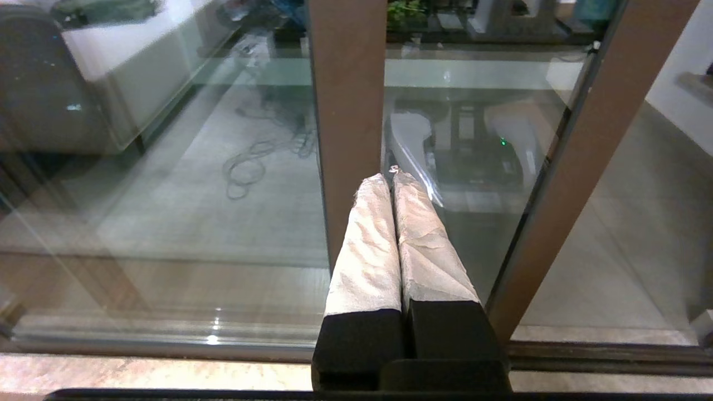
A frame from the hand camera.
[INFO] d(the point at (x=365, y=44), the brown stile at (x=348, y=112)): 58 mm
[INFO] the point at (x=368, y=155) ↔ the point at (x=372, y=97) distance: 60 mm
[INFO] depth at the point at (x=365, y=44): 273 mm
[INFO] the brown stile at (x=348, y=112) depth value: 312 mm
